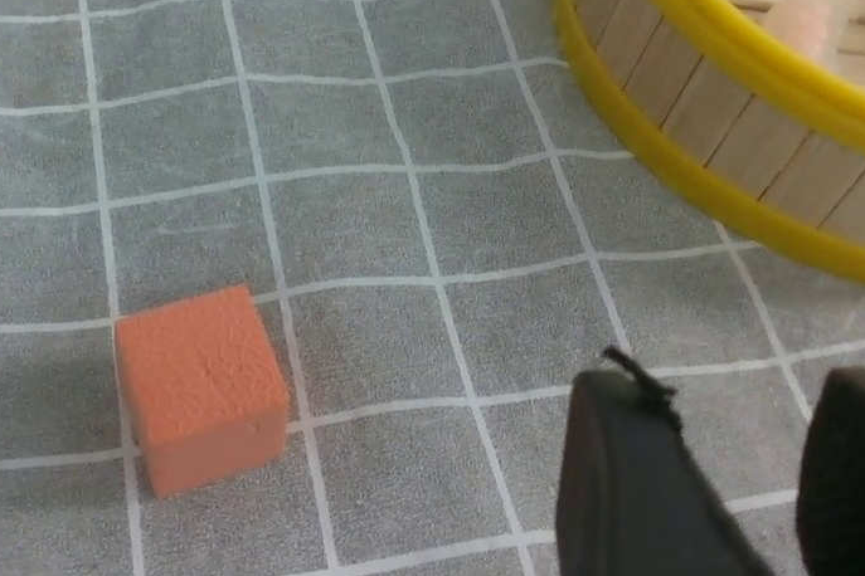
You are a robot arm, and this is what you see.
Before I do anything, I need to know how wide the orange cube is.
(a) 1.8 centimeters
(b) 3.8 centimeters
b
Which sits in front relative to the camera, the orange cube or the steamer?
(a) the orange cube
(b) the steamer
a
